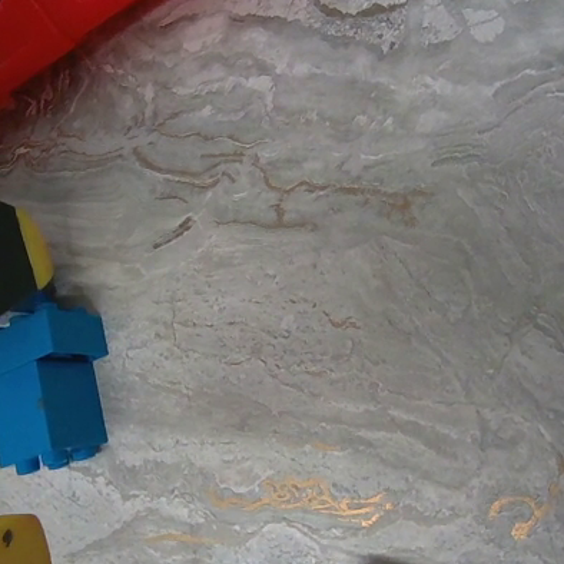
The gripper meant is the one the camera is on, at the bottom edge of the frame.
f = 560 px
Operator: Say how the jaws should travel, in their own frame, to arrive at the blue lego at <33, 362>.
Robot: Left 119 mm / down 40 mm / forward 134 mm
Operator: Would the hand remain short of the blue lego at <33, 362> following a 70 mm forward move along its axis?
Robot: Yes
